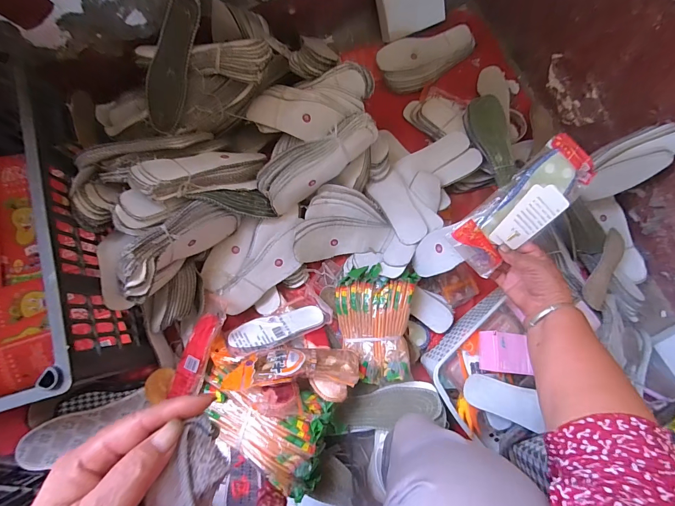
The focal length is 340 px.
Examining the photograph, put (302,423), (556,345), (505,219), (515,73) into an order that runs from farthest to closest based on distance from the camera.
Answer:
(515,73) → (302,423) → (505,219) → (556,345)

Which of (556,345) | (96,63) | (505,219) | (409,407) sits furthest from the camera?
(96,63)

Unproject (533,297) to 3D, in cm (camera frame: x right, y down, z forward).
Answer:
(26.0, 6.0, 44.6)

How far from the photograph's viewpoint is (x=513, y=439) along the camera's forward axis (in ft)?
1.76

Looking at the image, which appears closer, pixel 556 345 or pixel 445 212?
pixel 556 345

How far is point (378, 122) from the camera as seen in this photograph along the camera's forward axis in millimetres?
777

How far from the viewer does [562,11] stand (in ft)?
2.17

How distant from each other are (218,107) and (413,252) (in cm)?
46.2

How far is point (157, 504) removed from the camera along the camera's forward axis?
0.649 ft

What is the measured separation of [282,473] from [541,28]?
38.88 inches

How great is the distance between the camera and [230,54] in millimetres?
592

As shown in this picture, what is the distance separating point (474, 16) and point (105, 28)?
79.8 centimetres

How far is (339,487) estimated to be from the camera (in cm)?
56.6

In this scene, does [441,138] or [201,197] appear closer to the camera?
[201,197]

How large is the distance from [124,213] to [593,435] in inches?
24.66

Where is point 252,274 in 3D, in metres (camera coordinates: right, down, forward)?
(-0.160, 0.040, 0.633)

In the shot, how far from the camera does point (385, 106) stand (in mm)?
778

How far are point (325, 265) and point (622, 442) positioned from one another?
1.661 feet

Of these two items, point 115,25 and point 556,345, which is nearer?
point 556,345

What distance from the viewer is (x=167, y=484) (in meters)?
0.20

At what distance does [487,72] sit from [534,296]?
622 millimetres

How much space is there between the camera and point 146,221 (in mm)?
526

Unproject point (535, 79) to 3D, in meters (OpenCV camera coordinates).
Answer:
(0.460, -0.403, 0.778)
